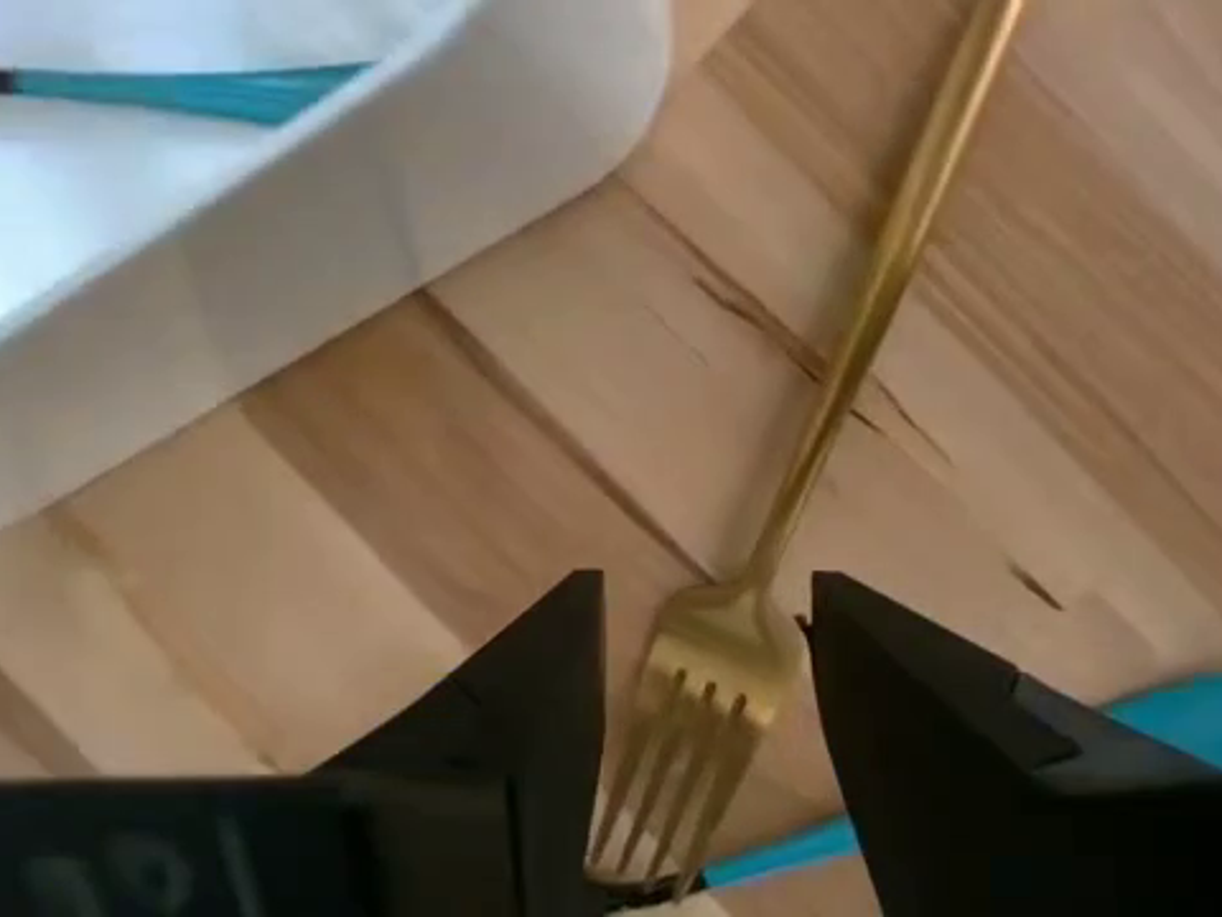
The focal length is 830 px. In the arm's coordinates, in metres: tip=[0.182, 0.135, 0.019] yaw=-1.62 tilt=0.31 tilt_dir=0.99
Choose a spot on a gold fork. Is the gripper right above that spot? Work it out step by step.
Gold fork: at (831, 436)
Going straight down, the gripper lands at: (752, 530)
Offset right in the picture ~ 0.012 m
Offset up in the picture ~ 0.017 m
Picture right, in the arm's axes = (cos(yaw), sin(yaw)) = (cos(-1.62), sin(-1.62)) = (-0.049, -0.999)
Picture up, in the arm's axes = (-sin(yaw), cos(yaw)) = (0.999, -0.049)
Move = offset right * picture right + offset up * picture up = 0.012 * (-0.049, -0.999) + 0.017 * (0.999, -0.049) = (0.016, -0.013) m
Target = tip + move = (0.182, 0.135) + (0.016, -0.013) = (0.198, 0.122) m
Distance to move = sqrt(0.016**2 + (-0.013)**2) = 0.021 m
Lined up (within 0.02 m)? 0.021 >= 0.02, so no
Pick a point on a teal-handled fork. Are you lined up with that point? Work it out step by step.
Teal-handled fork: at (90, 92)
Going straight down, the gripper lands at: (752, 530)
Offset right in the picture ~ -0.120 m
Offset up in the picture ~ 0.074 m
Picture right, in the arm's axes = (cos(yaw), sin(yaw)) = (cos(-1.62), sin(-1.62)) = (-0.049, -0.999)
Picture up, in the arm's axes = (-sin(yaw), cos(yaw)) = (0.999, -0.049)
Move = offset right * picture right + offset up * picture up = -0.120 * (-0.049, -0.999) + 0.074 * (0.999, -0.049) = (0.080, 0.116) m
Target = tip + move = (0.182, 0.135) + (0.080, 0.116) = (0.262, 0.251) m
Distance to move = sqrt(0.080**2 + 0.116**2) = 0.141 m
Lined up (within 0.02 m)? 0.141 >= 0.02, so no
